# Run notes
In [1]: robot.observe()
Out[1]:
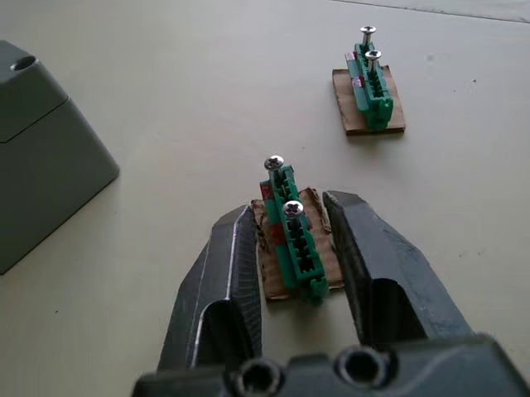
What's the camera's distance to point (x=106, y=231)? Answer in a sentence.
Point (x=106, y=231) appears at a camera distance of 12.5 cm.
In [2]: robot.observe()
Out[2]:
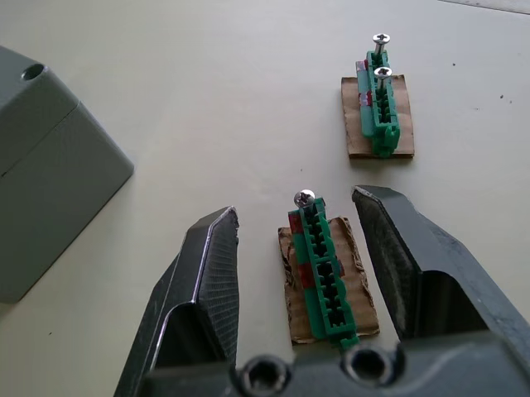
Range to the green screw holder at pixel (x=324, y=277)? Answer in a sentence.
The z-distance from the camera to the green screw holder at pixel (x=324, y=277) is 10.2 cm.
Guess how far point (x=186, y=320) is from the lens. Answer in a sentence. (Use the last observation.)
Point (x=186, y=320) sits 6.3 cm from the camera.
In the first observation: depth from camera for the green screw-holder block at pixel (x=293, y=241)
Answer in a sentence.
The photo places the green screw-holder block at pixel (x=293, y=241) at a depth of 9.3 cm.
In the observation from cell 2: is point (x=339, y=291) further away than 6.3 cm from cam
Yes
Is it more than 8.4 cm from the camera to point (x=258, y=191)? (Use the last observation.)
Yes
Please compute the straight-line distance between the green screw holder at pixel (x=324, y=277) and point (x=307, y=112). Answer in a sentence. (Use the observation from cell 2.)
A straight line from the green screw holder at pixel (x=324, y=277) to point (x=307, y=112) would be 8.5 cm long.
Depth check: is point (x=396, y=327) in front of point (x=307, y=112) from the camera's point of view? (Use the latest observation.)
Yes
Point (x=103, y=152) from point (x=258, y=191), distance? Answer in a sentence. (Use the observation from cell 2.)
As the crow flies, point (x=103, y=152) to point (x=258, y=191) is 6.8 cm.
